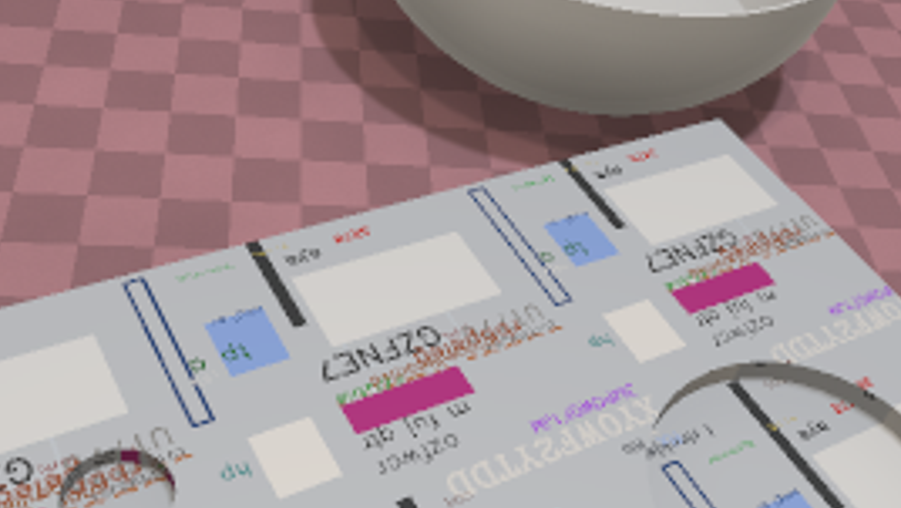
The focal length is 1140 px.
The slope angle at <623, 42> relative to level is 85°.
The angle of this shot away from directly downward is 46°.
